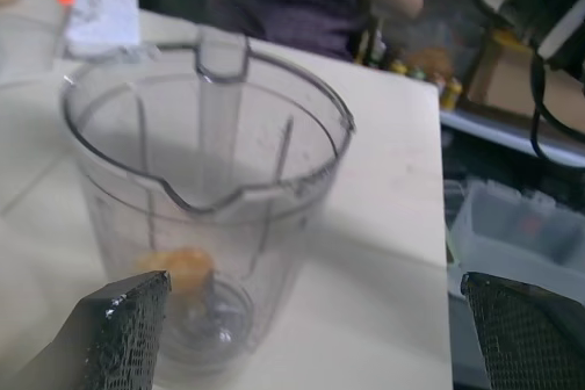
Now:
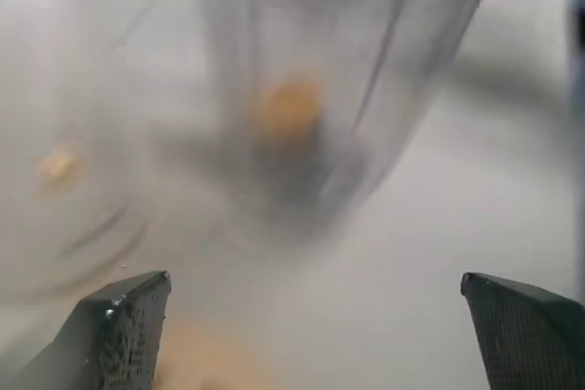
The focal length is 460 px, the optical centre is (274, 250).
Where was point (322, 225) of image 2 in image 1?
[208, 381]
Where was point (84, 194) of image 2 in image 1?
out of view
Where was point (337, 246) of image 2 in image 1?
out of view
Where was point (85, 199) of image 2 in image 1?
out of view
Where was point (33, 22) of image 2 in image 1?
out of view
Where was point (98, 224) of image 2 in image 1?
out of view
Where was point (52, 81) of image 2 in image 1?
out of view
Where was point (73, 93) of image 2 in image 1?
out of view
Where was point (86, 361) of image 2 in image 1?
on the gripper
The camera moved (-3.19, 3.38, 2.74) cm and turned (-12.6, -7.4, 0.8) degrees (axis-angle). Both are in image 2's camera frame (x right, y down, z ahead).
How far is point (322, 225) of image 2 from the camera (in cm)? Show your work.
In image 1: (208, 381)
Lens distortion: small
Corrected for the turn = (208, 381) rotated by (12.6, 7.4, -0.8) degrees = (270, 276)
Shift in x = 270 − 322 = -52 px
Pixels from centre = 270 − 274 = -4 px
Depth = (focal length × move right − pixels from centre × move ahead) ÷ shift = (460 × (-3.19) − (-4) × 2.74) ÷ (-52) = (-1467.4 − (-10.96)) ÷ (-52) = -1456.44 ÷ (-52) = 28.0 cm
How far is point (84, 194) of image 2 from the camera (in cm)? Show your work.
In image 1: out of view, so can't triangulate
Depth by eye ≈ 21.1 cm
